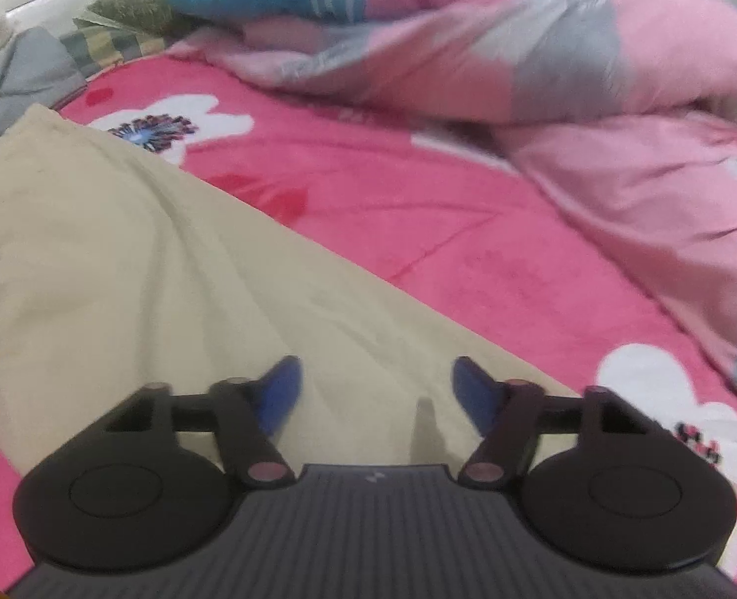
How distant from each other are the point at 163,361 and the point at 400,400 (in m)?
0.131

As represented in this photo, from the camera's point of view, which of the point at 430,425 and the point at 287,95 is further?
the point at 287,95

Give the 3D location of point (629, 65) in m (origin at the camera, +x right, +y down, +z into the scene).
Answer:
(0.265, -0.232, 0.246)

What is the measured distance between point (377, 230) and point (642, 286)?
0.245 meters

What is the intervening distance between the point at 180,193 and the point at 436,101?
11.07 inches

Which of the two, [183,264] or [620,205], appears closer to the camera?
[183,264]

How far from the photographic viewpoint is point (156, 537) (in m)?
0.041

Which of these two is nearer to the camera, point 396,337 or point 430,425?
point 430,425

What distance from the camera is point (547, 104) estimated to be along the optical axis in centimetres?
31.1

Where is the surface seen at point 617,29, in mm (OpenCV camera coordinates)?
(257, -272, 236)

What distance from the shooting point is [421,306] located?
22.8 centimetres

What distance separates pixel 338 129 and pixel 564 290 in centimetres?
28.2

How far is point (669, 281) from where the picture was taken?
0.799 feet

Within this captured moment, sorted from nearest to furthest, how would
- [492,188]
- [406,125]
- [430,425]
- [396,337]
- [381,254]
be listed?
1. [430,425]
2. [396,337]
3. [381,254]
4. [492,188]
5. [406,125]

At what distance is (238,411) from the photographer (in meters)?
0.075

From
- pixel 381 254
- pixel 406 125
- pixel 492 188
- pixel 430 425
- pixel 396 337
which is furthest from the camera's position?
pixel 406 125

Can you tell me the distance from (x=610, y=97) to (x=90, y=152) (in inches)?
21.87

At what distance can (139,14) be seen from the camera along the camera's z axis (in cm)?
48.2

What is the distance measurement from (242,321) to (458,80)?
31.3 centimetres

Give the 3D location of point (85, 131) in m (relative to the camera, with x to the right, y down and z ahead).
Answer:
(-0.346, -0.196, 0.315)

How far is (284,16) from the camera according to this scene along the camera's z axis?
383 millimetres

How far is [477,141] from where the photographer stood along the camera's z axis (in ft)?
1.298

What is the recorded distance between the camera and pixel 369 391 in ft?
0.626
